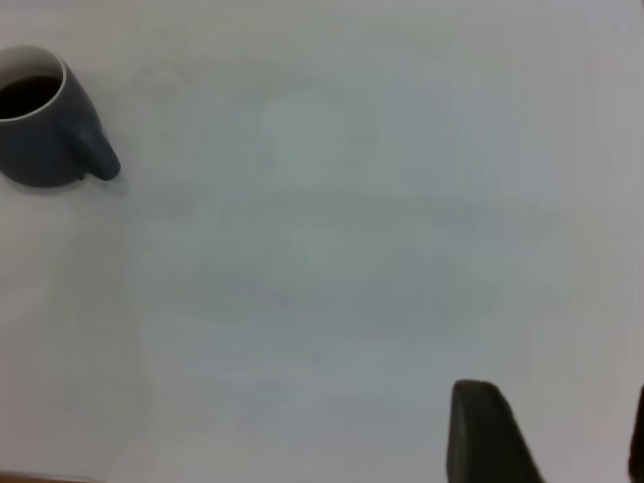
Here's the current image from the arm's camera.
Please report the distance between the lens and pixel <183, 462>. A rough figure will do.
44 centimetres or so.
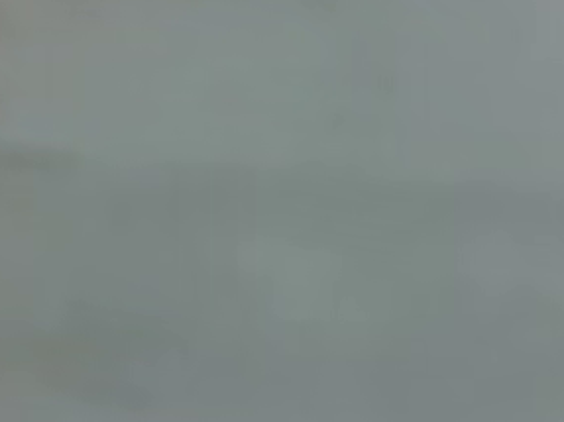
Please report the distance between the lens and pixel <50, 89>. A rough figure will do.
57 centimetres or so.
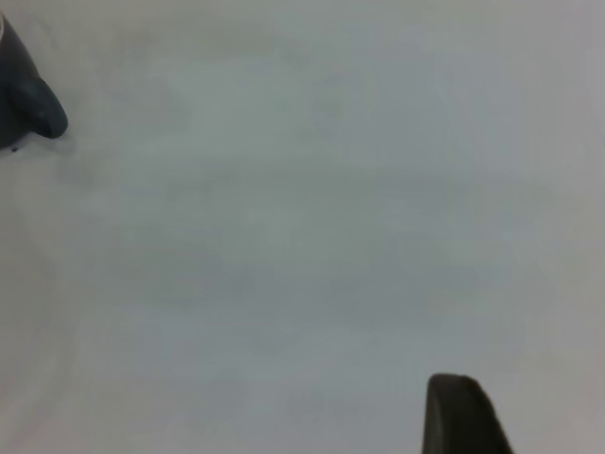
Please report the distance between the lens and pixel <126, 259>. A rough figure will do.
50 centimetres or so.
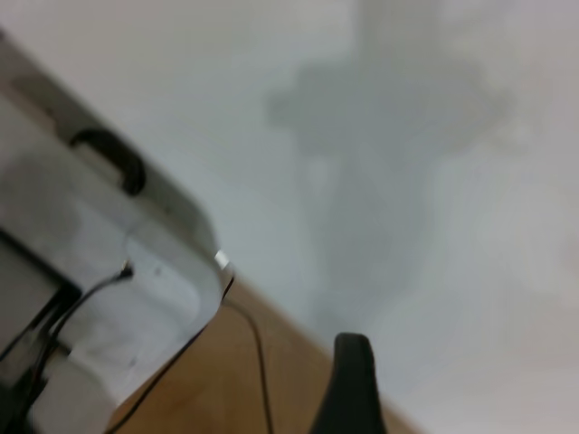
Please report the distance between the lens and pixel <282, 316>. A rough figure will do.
44 centimetres or so.
